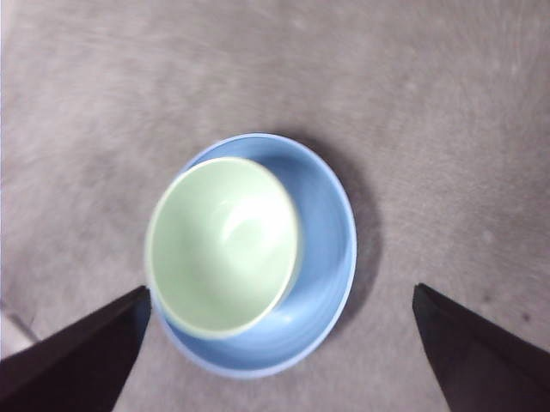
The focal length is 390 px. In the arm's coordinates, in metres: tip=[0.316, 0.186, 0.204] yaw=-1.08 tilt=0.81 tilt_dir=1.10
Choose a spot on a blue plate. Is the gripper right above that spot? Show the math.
Blue plate: at (289, 334)
Spot straight below the gripper: (412, 307)
Offset right in the picture ≈ -0.092 m
Offset up in the picture ≈ -0.022 m
Picture right, in the arm's axes = (cos(yaw), sin(yaw)) = (cos(-1.08), sin(-1.08)) = (0.471, -0.882)
Picture up, in the arm's axes = (-sin(yaw), cos(yaw)) = (0.882, 0.471)
Move = offset right × picture right + offset up × picture up = -0.092 × (0.471, -0.882) + (-0.022) × (0.882, 0.471) = (-0.063, 0.071) m
New position = tip + move = (0.316, 0.186) + (-0.063, 0.071) = (0.253, 0.257) m
Length of the move = √((-0.063)² + 0.071²) = 0.095 m
Lined up (within 0.02 m)? 0.095 ≥ 0.02, so no
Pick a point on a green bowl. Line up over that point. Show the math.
Green bowl: at (222, 242)
Spot straight below the gripper: (412, 307)
Offset right in the picture ≈ -0.155 m
Offset up in the picture ≈ 0.054 m
Picture right, in the arm's axes = (cos(yaw), sin(yaw)) = (cos(-1.08), sin(-1.08)) = (0.471, -0.882)
Picture up, in the arm's axes = (-sin(yaw), cos(yaw)) = (0.882, 0.471)
Move = offset right × picture right + offset up × picture up = -0.155 × (0.471, -0.882) + 0.054 × (0.882, 0.471) = (-0.025, 0.162) m
New position = tip + move = (0.316, 0.186) + (-0.025, 0.162) = (0.291, 0.348) m
Length of the move = √((-0.025)² + 0.162²) = 0.164 m
Lined up before the move (within 0.02 m)? 0.164 ≥ 0.02, so no
